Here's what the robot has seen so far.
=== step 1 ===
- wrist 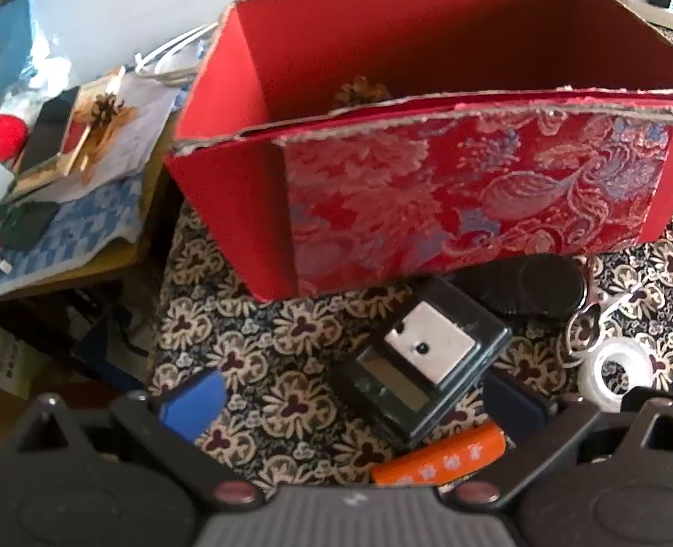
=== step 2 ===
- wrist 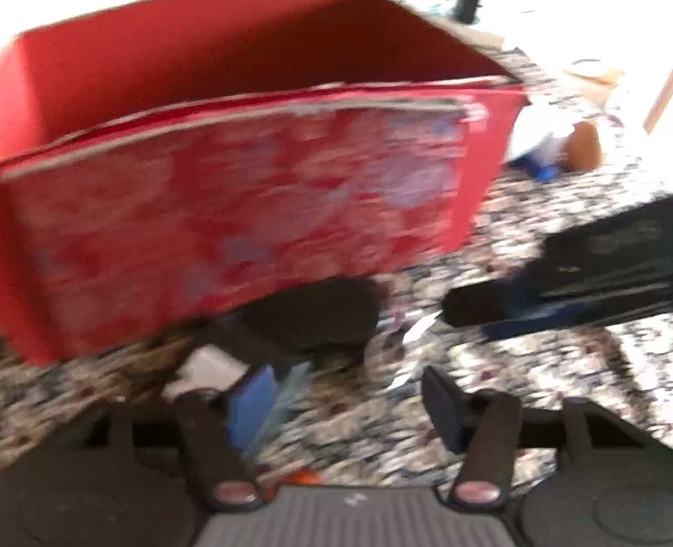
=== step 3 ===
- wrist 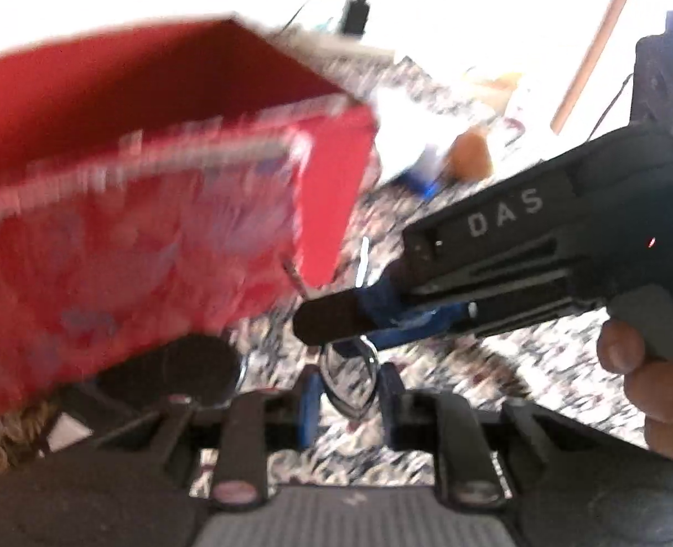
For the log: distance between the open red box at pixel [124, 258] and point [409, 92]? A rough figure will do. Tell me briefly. Roughly 51 cm in a straight line.
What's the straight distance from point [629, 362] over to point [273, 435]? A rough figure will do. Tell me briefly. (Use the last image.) I'd say 10 cm.
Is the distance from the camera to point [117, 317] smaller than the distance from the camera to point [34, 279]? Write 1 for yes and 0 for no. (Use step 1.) 0
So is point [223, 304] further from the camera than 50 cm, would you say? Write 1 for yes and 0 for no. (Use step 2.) 0
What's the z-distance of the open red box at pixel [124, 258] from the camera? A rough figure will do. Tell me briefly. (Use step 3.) 15 cm or so.
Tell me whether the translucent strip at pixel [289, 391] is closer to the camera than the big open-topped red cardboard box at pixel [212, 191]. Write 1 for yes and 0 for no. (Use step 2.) 0
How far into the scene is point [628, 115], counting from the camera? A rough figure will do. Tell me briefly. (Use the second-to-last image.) 65 cm or so.
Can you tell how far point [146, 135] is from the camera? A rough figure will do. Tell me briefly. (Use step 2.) 12 cm from the camera.
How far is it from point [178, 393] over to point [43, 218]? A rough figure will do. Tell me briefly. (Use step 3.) My estimate is 11 cm.
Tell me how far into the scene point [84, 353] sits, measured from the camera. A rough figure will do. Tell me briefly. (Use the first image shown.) Approximately 70 cm.
